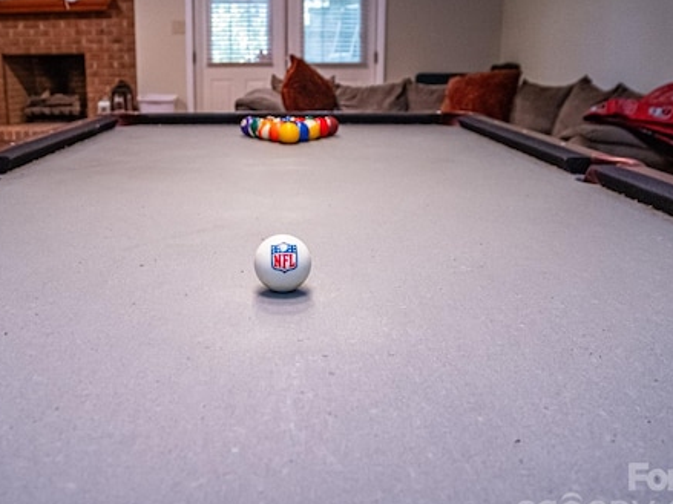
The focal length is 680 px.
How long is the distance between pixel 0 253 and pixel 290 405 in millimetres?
748

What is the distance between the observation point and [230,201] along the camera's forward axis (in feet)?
5.37

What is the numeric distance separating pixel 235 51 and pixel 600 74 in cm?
348

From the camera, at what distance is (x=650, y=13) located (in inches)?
170

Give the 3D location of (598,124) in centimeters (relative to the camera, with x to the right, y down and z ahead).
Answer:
(140, -68, 373)

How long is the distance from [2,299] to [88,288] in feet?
0.38

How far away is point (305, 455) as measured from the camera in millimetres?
581

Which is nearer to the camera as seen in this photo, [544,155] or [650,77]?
[544,155]

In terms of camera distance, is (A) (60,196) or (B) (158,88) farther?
(B) (158,88)

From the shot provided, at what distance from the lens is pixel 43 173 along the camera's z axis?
1.93 metres

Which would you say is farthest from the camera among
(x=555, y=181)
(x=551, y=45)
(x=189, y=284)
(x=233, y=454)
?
(x=551, y=45)

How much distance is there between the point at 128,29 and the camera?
6.63 meters

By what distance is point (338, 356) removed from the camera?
2.57ft

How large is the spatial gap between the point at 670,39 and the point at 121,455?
172 inches

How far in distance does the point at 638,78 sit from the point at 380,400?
441 centimetres

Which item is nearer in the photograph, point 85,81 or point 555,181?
point 555,181

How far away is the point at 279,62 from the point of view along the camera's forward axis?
22.3ft

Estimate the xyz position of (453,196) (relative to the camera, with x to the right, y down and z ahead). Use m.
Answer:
(0.29, -0.14, 1.74)

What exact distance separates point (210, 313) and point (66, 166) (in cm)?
139

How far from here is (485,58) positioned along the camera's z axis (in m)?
7.05

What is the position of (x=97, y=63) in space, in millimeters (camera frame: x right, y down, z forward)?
(-2406, -1897, 6677)

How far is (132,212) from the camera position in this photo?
1502mm

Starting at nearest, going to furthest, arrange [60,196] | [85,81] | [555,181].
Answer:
1. [60,196]
2. [555,181]
3. [85,81]
